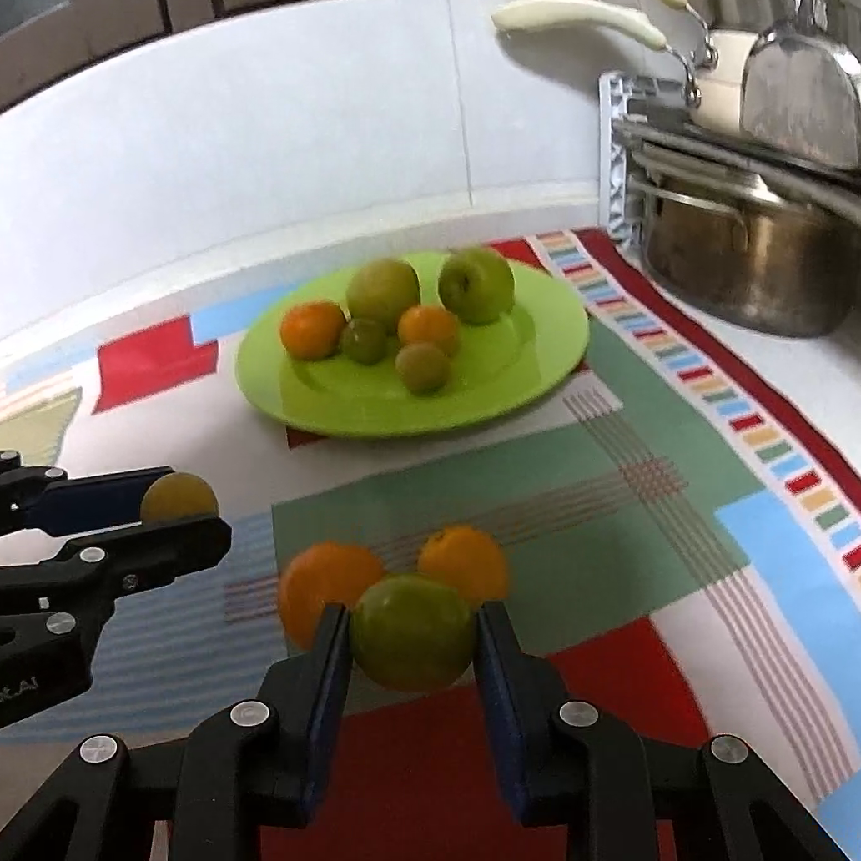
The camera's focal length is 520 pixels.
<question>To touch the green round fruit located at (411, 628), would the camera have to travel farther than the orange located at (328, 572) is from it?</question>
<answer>no</answer>
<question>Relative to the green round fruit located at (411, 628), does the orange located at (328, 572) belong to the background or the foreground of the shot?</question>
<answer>the background</answer>
